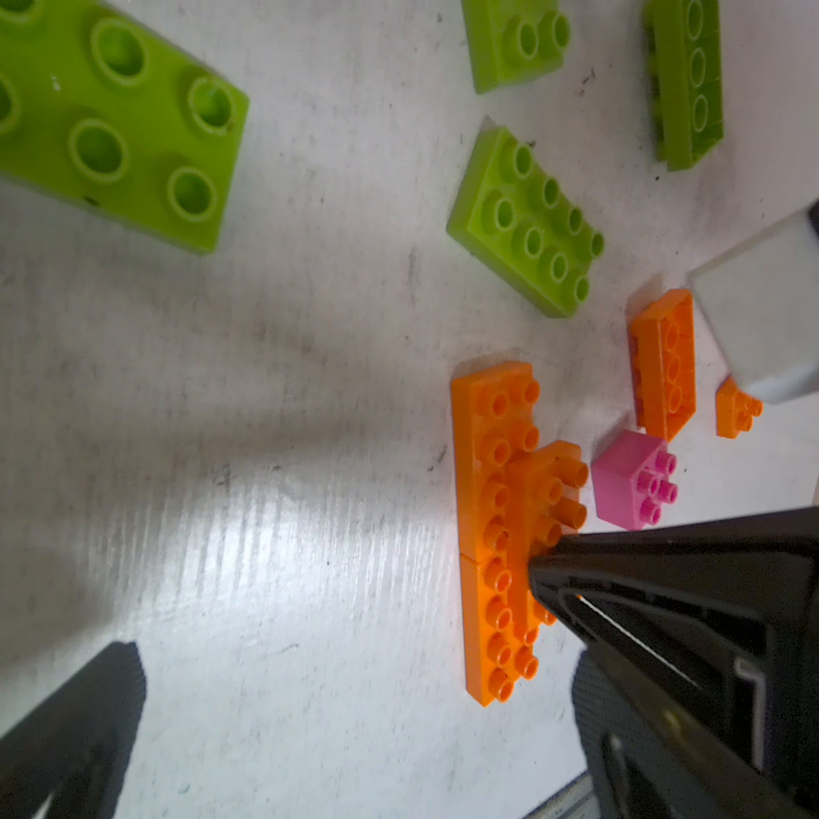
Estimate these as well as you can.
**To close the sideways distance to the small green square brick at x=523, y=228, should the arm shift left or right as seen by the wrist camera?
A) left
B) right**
B

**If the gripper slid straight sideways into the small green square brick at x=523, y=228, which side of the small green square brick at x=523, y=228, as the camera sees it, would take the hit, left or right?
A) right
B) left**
B

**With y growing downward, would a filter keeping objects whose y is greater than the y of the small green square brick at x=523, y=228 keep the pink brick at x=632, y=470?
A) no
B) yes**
B

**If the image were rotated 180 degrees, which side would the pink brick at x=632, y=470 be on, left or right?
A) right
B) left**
B

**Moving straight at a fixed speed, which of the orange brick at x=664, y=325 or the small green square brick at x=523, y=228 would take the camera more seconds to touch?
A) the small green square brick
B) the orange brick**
B

